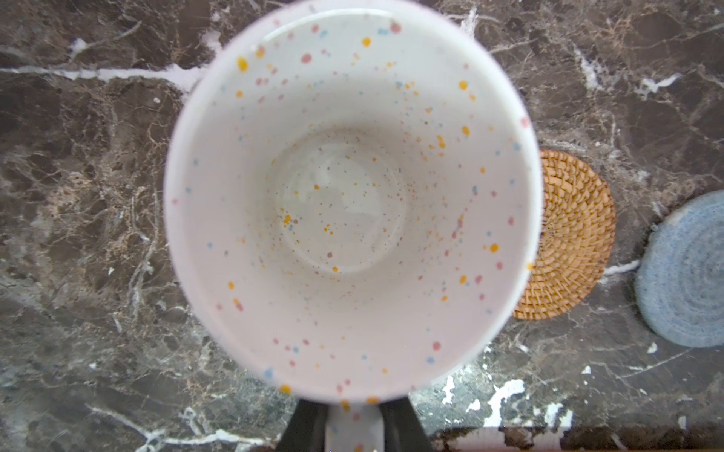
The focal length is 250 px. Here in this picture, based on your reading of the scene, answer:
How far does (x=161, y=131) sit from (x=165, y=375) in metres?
0.15

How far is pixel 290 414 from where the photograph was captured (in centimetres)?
17.7

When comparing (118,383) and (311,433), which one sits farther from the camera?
(118,383)

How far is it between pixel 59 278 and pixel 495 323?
23.9cm

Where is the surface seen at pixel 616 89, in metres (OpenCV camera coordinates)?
(0.173, -0.084, 0.166)

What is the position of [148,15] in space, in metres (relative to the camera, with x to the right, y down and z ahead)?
(-0.117, -0.113, 0.145)

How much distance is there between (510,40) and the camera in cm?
15.9

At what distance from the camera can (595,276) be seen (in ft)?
0.57

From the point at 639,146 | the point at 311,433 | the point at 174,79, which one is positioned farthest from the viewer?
the point at 639,146

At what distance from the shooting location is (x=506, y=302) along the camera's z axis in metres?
0.07

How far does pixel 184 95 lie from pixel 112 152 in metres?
0.05

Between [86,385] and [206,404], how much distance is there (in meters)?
0.08

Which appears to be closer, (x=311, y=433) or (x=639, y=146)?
(x=311, y=433)

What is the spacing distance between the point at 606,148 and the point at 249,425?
301mm

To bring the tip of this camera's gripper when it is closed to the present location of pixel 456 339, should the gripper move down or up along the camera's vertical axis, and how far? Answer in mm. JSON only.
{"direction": "up", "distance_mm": 22}

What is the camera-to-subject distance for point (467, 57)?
57 millimetres

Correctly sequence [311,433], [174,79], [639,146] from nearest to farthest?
[311,433], [174,79], [639,146]

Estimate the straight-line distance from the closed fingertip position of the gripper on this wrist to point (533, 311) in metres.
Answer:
0.15

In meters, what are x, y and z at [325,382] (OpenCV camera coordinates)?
(-0.007, 0.038, 0.065)

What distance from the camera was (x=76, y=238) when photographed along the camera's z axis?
0.512ft

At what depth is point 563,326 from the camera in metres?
0.18

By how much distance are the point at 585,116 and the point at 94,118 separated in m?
0.31

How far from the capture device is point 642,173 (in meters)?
0.17

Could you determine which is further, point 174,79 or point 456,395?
point 456,395

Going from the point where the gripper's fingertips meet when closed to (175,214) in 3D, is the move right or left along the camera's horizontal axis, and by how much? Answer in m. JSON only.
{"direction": "left", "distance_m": 0.038}

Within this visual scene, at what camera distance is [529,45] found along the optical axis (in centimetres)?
16.0

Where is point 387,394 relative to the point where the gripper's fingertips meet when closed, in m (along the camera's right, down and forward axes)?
(0.009, -0.011, -0.031)
